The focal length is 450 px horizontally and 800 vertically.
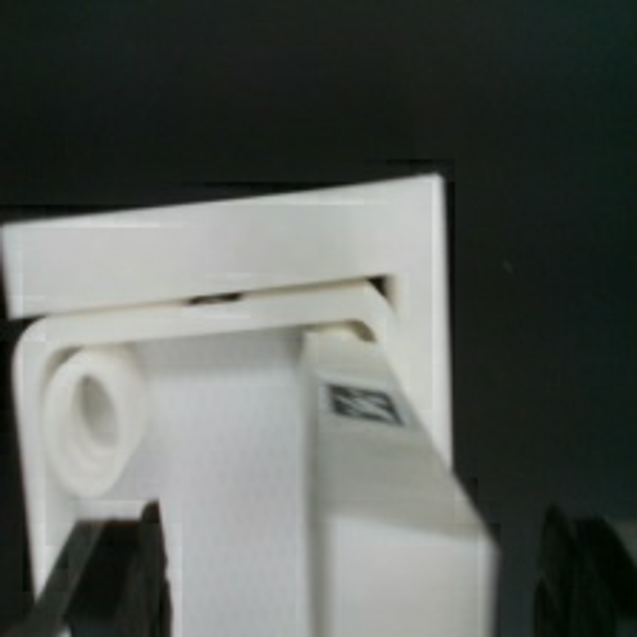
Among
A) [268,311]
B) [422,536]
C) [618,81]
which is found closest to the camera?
[422,536]

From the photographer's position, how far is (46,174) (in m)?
0.198

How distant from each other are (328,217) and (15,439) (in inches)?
6.09

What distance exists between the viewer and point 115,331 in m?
0.180

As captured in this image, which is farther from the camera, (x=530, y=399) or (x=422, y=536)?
(x=530, y=399)

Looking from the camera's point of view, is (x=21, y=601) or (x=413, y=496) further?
(x=21, y=601)

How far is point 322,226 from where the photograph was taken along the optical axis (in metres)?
0.179

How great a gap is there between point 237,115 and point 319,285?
6.0cm

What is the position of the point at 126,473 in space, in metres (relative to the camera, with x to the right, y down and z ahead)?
(-0.090, 0.041, 0.206)

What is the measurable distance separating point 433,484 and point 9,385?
196 millimetres

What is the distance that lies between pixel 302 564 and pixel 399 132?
124 millimetres

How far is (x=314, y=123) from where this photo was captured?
0.663 ft

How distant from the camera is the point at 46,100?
19.5 cm

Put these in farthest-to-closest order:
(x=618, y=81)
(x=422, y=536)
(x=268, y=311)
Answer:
(x=618, y=81)
(x=268, y=311)
(x=422, y=536)

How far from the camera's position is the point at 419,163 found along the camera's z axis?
20.6 centimetres

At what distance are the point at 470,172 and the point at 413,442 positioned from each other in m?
0.118

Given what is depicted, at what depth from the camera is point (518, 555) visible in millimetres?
227

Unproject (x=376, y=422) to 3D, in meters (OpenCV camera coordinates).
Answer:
(0.014, 0.017, 0.121)

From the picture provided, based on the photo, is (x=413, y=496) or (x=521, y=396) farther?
(x=521, y=396)

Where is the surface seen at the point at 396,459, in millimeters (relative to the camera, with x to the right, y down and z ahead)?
(17, 19, 106)

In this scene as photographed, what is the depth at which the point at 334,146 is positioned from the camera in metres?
0.203

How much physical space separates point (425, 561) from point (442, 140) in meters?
0.145

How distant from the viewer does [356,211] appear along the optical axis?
7.07 inches
